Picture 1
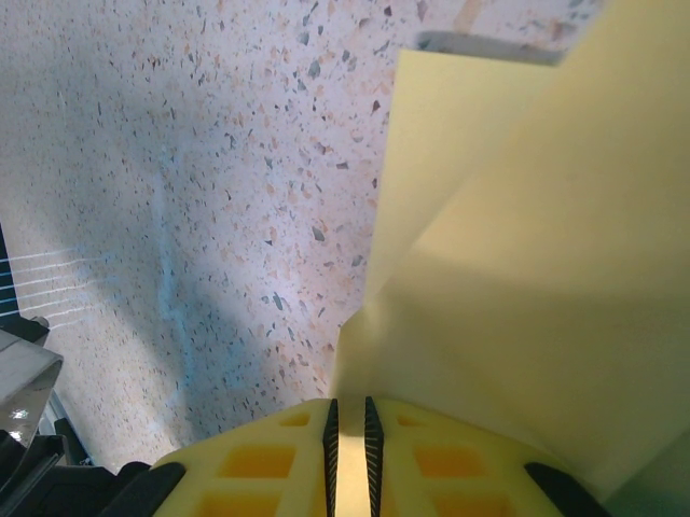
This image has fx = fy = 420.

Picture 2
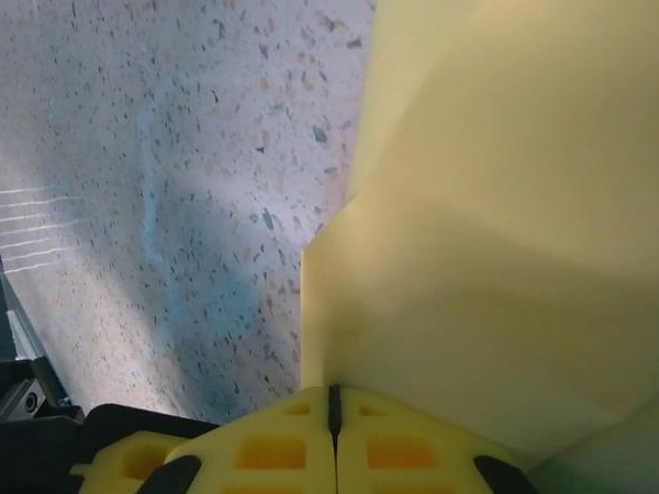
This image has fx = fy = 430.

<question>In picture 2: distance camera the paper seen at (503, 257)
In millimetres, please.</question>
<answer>60 mm</answer>
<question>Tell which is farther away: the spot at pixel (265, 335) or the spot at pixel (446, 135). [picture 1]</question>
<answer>the spot at pixel (265, 335)</answer>
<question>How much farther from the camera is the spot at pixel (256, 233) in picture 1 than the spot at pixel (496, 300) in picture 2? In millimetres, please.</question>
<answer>53 mm</answer>
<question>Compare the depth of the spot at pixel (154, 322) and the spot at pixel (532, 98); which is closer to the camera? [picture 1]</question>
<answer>the spot at pixel (532, 98)</answer>
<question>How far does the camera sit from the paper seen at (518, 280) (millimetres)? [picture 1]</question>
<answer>63 mm</answer>
